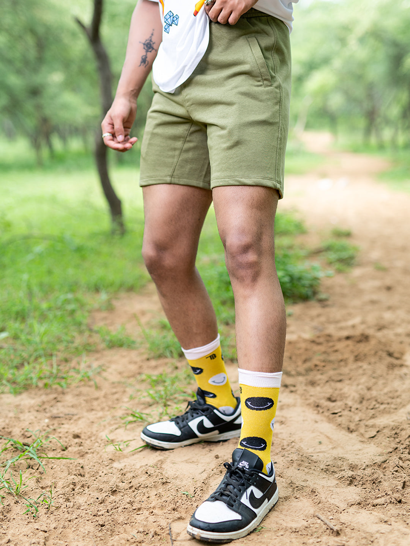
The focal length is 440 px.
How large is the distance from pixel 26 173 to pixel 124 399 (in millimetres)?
14543

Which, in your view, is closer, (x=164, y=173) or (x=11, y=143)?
(x=164, y=173)

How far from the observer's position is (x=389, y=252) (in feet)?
14.9

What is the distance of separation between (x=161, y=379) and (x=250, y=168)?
1.27 metres

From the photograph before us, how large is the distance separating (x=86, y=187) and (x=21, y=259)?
6368 mm

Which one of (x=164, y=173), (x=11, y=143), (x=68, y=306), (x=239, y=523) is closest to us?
(x=239, y=523)

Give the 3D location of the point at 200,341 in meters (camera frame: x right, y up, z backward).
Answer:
(-0.02, -0.26, -1.63)

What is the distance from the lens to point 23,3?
14.0 m

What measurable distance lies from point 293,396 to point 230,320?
92cm

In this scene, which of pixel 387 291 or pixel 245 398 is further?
pixel 387 291

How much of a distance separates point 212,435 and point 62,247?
3.44m

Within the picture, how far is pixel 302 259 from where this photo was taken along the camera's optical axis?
4.38 meters

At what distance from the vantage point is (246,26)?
132 centimetres

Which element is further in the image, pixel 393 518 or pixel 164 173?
pixel 164 173

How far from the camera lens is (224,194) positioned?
4.25ft

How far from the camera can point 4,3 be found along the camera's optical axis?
43.8ft

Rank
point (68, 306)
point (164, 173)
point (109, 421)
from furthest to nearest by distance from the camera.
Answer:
point (68, 306) > point (109, 421) > point (164, 173)

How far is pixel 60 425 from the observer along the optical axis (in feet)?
6.00

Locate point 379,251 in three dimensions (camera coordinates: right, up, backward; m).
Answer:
(1.83, 0.22, -4.59)

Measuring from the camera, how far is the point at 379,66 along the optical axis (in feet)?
57.9

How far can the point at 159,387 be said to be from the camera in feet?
6.93

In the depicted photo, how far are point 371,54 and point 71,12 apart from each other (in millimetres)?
13787

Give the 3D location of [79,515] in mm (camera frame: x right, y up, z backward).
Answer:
(-371, -720, -1298)
